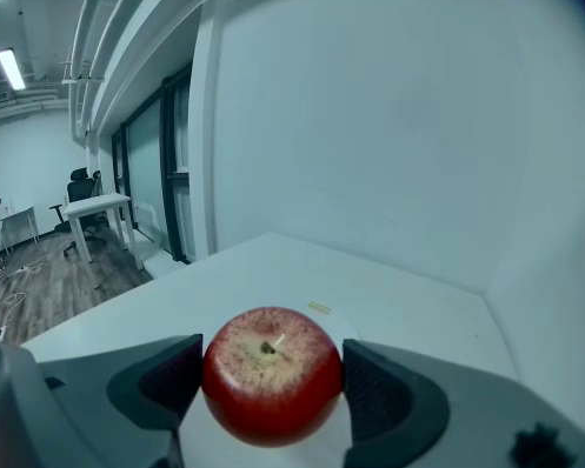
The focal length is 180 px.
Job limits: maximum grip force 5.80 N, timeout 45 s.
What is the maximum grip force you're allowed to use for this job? 5.80 N
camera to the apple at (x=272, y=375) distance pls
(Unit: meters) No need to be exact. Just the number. 0.05
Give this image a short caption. Apple held in a gripper
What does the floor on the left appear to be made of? It looks like wood or wood-effect planks.
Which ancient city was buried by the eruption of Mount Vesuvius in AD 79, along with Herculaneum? Pompeii
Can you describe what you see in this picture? A gripper holds a red apple above a white table against a white wall, with a desk, an office chair and large windows or glass doors in the background.
